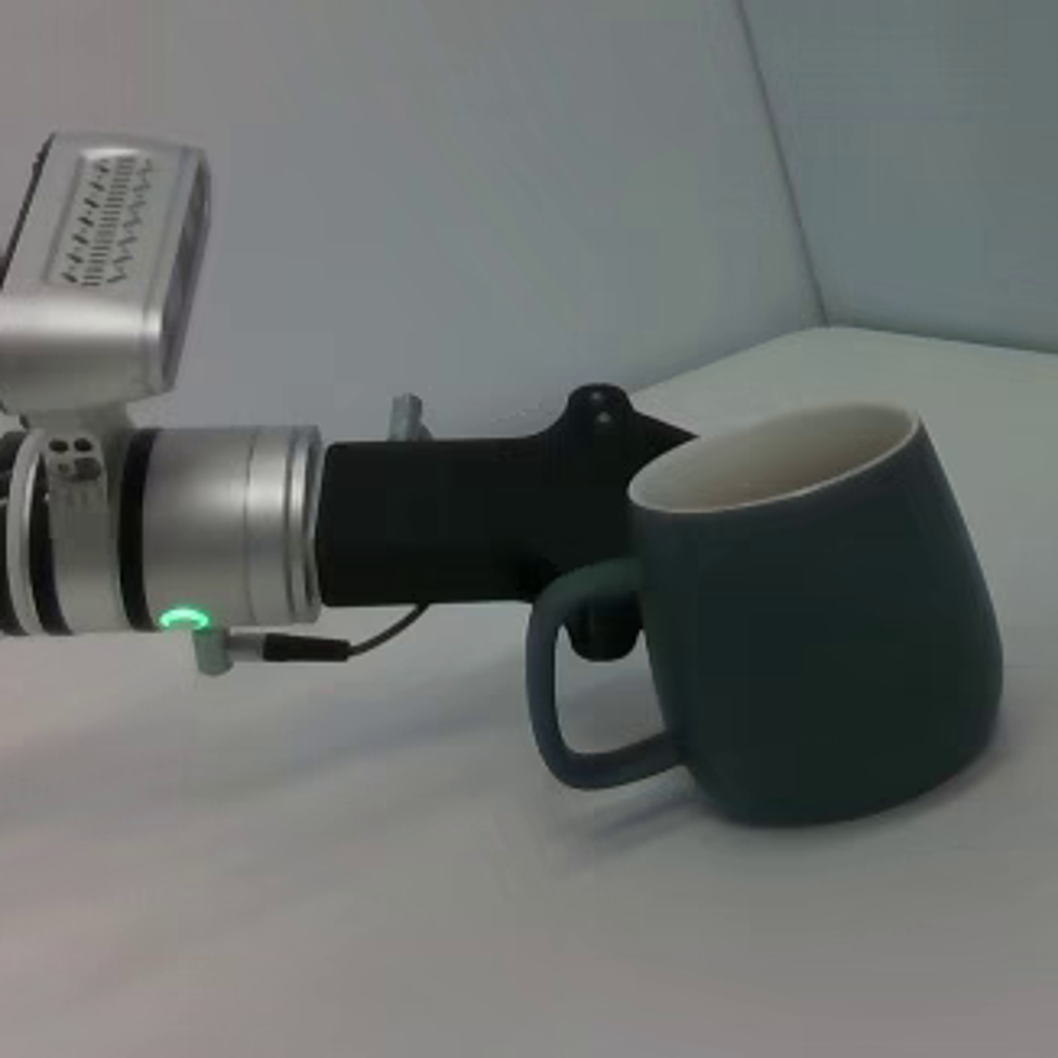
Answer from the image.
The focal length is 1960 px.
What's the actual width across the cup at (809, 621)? That'd be about 5.0 inches.
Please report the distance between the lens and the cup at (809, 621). The camera is 19.5 inches from the cup at (809, 621).
